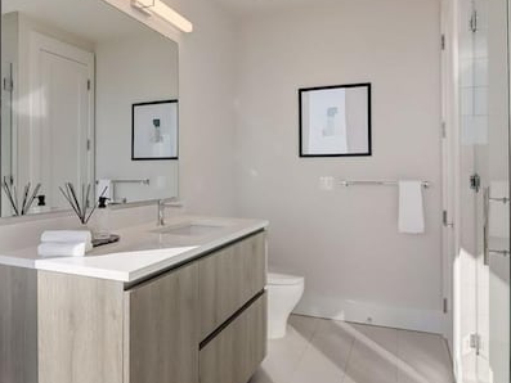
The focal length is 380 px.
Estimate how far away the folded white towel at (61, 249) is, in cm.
131.2
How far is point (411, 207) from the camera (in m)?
2.76
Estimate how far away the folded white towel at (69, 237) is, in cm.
134.0
